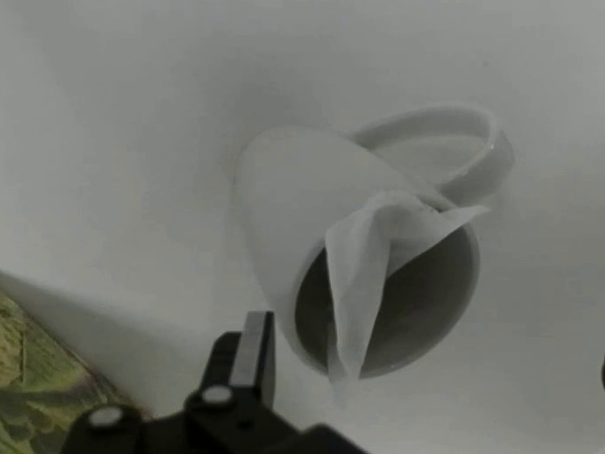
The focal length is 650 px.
farther one between the tea bag seen at (358, 271) and the mug seen at (304, 174) = the mug
farther one between point (526, 400) and point (369, 295) = point (526, 400)
farther one between point (382, 130) and point (516, 248) = point (516, 248)
farther one between point (568, 229) and point (270, 57) = point (568, 229)
viewer distance to point (207, 39) = 249 millimeters
estimated 3D distance, the tea bag seen at (358, 271) to point (526, 400) = 333 millimeters
